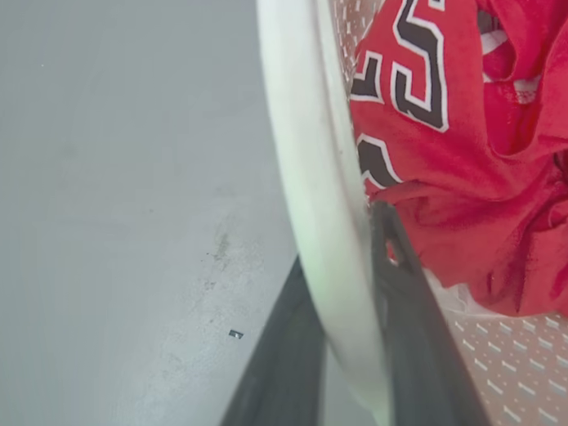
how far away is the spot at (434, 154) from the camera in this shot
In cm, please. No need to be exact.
19
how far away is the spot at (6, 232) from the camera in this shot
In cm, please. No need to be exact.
36
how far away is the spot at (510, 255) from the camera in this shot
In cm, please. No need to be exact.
22
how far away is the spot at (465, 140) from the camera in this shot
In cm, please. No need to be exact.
18
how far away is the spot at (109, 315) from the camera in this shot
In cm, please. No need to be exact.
35
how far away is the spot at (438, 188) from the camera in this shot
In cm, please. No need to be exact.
20
